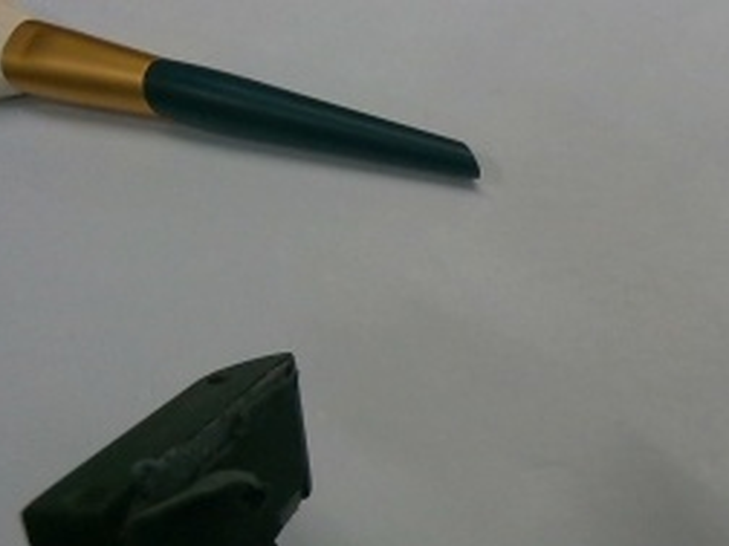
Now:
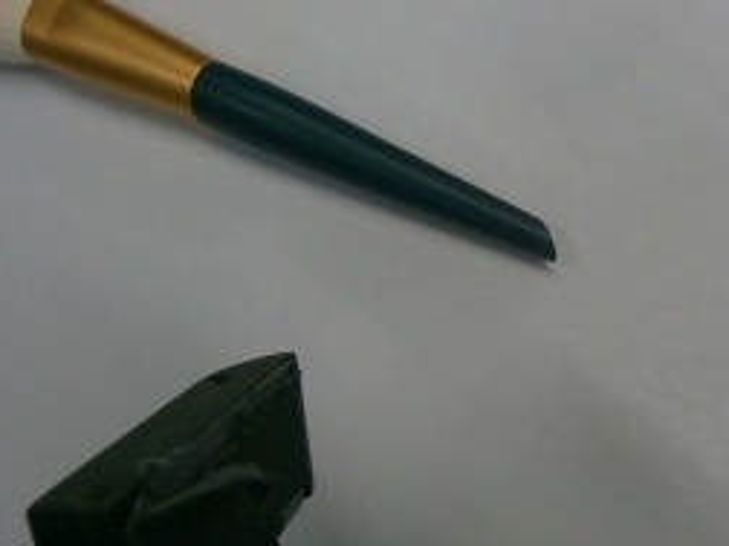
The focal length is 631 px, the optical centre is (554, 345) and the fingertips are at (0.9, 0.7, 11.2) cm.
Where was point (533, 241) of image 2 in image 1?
[457, 160]
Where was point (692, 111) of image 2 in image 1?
[595, 46]
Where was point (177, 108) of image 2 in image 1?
[135, 104]
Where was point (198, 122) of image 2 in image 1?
[155, 115]
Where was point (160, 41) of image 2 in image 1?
[116, 50]
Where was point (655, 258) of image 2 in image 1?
[576, 166]
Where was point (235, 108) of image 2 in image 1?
[185, 91]
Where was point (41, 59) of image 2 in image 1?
[19, 83]
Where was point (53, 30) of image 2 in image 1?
[26, 55]
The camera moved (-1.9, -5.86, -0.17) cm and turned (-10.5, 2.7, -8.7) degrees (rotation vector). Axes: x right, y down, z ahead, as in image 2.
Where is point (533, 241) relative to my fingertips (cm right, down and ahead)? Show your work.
In image 1: (457, 160)
Lens distortion: small
Without the rotation = (457, 160) rotated by (10.5, -2.7, 8.7) degrees = (459, 8)
Disparity in y = 8 − 241 = -233 px
Pixels from centre = 8 − 345 = -337 px
Depth = (focal length × move down − pixels from centre × move ahead) / disparity = (631 × (-5.86) − (-337) × (-0.17)) / (-233) = (-3697.66 − 57.29) / (-233) = -3754.95 / (-233) = 16.1 cm
Right of the camera = (x − centre x) × depth / focal length = (533 − 554) × 16.1 / 631 = -0.5 cm
Down from the camera = (y − centre y) × depth / focal length = (241 − 345) × 16.1 / 631 = -2.7 cm
From the fingertips = (right, down, depth) − fingertips = (-0.5, -2.7, 16.1) − (0.9, 0.7, 11.2) = (-1.4, -3.4, 4.9) cm
Is that point where the fingertips would close? no
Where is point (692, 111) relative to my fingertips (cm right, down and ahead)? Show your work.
In image 1: (595, 46)
Lens distortion: small
Without the rotation = (595, 46) rotated by (10.5, -2.7, 8.7) degrees = (627, -100)
Disparity in y = -100 − 111 = -211 px
Pixels from centre = -100 − 345 = -445 px
Depth = (focal length × move down − pixels from centre × move ahead) / disparity = (631 × (-5.86) − (-445) × (-0.17)) / (-211) = (-3697.66 − 75.65) / (-211) = -3773.31 / (-211) = 17.9 cm
Right of the camera = (x − centre x) × depth / focal length = (692 − 554) × 17.9 / 631 = 3.9 cm
Down from the camera = (y − centre y) × depth / focal length = (111 − 345) × 17.9 / 631 = -6.6 cm
From the fingertips = (right, down, depth) − fingertips = (3.9, -6.6, 17.9) − (0.9, 0.7, 11.2) = (3.0, -7.3, 6.7) cm
Is that point where the fingertips would close? no
